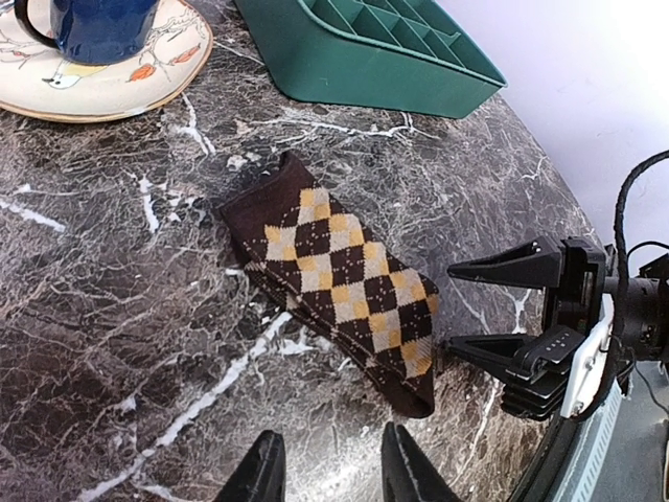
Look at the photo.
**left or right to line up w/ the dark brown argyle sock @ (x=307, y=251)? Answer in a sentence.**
The side of the gripper that the dark brown argyle sock @ (x=307, y=251) is on is the left.

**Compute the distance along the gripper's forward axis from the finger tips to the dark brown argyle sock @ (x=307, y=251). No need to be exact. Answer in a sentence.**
Along the tool axis, the dark brown argyle sock @ (x=307, y=251) sits beyond the tool tip by 14 centimeters.

